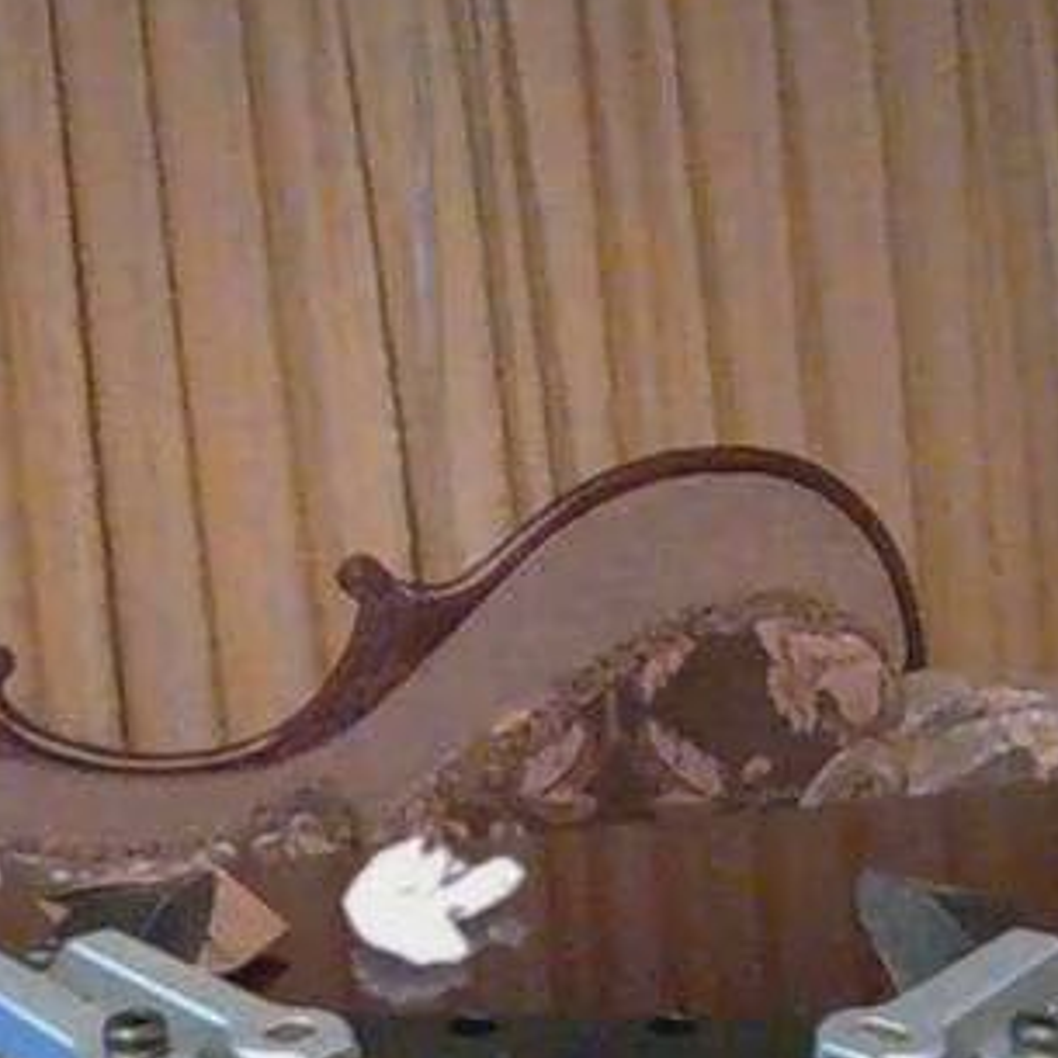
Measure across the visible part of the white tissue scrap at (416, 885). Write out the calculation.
Actual span: about 5.1 cm
Edge pixels: (375, 855), (462, 918)
Span in pixels = sqrt((462 - 375)^2 + (918 - 855)^2) = 107 px
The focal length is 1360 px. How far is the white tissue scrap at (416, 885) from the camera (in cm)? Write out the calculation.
Depth = focal length * actual span / span in pixels = 1360 * 5.1 / 107 = 64.8 cm
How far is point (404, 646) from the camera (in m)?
1.997
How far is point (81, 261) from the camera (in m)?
2.455
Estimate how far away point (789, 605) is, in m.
1.750
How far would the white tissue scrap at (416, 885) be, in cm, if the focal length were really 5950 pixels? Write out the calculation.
Depth = focal length * actual span / span in pixels = 5950 * 5.1 / 107 = 283.6 cm
